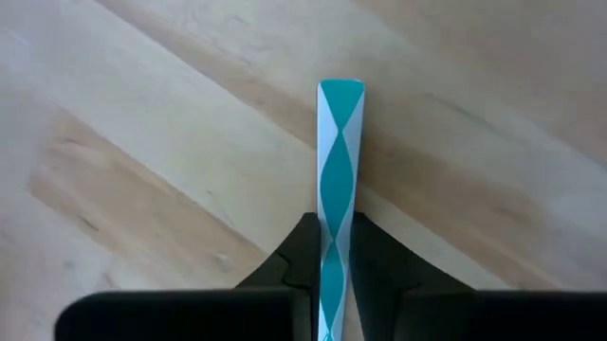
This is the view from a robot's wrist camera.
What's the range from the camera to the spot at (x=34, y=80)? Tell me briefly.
11.0 centimeters from the camera.
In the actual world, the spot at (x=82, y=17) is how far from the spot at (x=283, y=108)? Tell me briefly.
I'd say 7.4 centimeters.
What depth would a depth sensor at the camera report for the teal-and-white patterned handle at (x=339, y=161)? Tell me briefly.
Roughly 9.0 centimeters from the viewpoint.
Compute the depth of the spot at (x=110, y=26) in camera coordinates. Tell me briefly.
10.1 centimeters from the camera.
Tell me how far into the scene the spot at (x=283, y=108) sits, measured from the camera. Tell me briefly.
9.7 centimeters.
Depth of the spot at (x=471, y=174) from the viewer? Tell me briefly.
Roughly 9.2 centimeters.
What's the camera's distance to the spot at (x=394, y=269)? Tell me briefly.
Somewhere near 6.6 centimeters.
